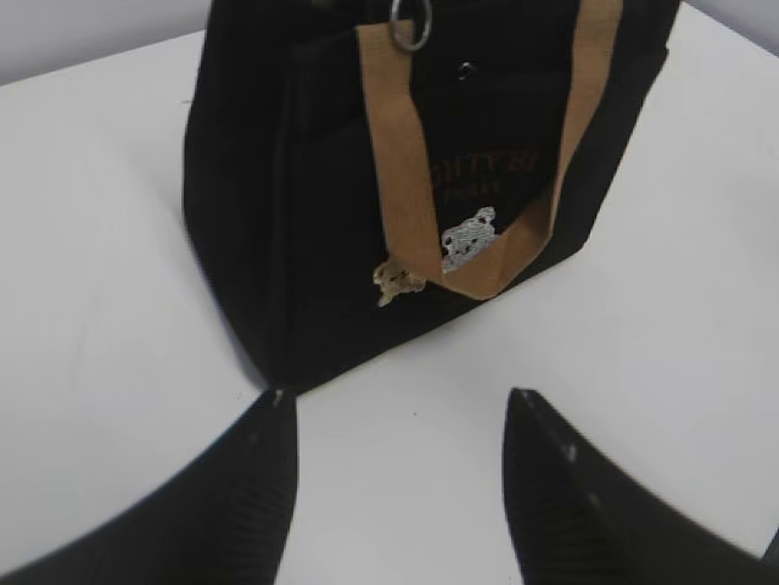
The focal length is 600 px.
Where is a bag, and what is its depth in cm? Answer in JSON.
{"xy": [380, 182], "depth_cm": 26.4}
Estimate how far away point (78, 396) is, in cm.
33.5
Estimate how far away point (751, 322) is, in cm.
41.4
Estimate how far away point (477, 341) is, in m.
0.38
